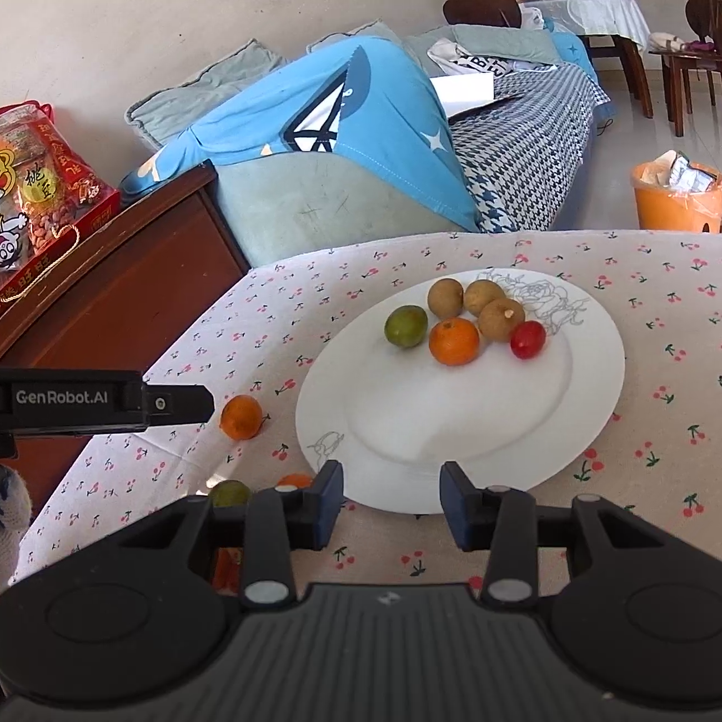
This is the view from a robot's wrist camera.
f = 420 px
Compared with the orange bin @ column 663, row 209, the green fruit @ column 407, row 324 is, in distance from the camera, closer.
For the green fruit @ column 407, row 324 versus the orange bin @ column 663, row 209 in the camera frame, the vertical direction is down.
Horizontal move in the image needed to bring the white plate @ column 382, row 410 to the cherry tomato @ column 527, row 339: right.
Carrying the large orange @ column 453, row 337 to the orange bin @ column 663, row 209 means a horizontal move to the right in the frame.
